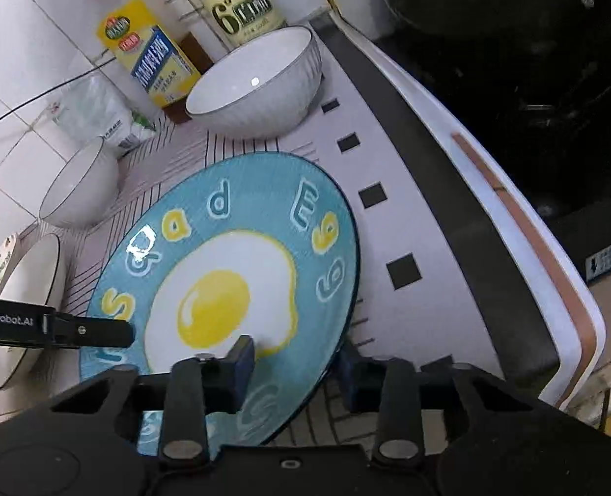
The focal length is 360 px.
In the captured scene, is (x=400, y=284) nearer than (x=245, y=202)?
Yes

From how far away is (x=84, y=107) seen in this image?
0.36 m

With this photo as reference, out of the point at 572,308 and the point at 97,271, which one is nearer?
the point at 572,308

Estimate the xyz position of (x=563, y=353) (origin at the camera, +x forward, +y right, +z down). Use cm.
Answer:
(12.2, 11.0, 4.4)

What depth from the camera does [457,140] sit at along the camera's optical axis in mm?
208

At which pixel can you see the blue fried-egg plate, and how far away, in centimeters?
[246,236], 22.5 centimeters

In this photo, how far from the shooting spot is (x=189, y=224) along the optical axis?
24.7 centimetres

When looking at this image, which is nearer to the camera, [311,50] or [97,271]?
[311,50]

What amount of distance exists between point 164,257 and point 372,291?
0.15 metres

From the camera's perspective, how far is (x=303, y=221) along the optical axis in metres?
0.20

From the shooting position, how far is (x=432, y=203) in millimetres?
193

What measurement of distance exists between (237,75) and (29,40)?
0.30 metres

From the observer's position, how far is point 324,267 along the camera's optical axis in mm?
176

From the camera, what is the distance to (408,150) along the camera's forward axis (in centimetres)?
22.0

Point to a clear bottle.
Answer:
[236, 0]

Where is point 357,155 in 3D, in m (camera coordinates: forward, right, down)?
(0.237, 0.035, -0.062)

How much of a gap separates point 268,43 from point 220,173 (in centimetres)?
13.9

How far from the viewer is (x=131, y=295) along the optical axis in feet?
0.78

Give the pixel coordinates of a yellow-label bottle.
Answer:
(143,44)

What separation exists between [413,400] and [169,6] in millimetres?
442
